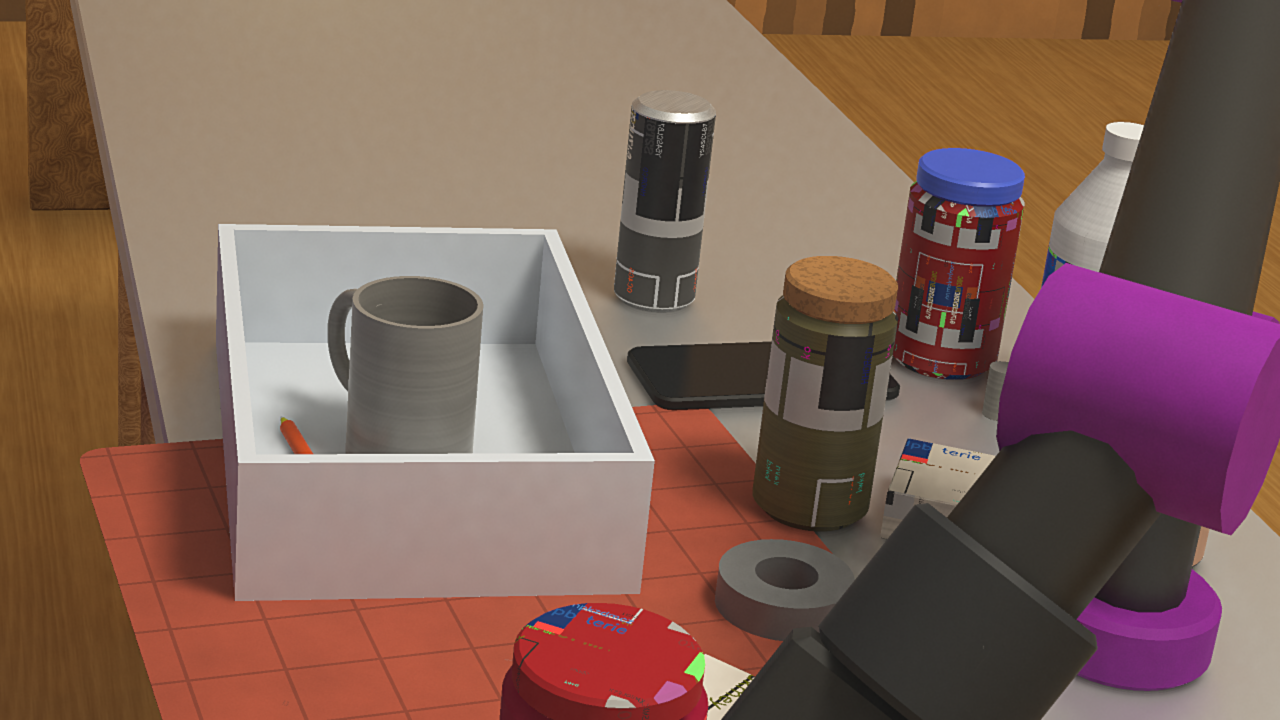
Which is at a greater distance from the camera, the jar near (957, 262) or the spot at pixel (1131, 110)? The spot at pixel (1131, 110)
Need depth of the spot at pixel (850, 675) from the camera. (in feet) Around 2.4 ft
Determine whether the mug near (408, 365) or the can near (664, 200) is closer to the camera. The mug
Depth to the spot at pixel (699, 211), please. (in feet) Around 4.8 ft
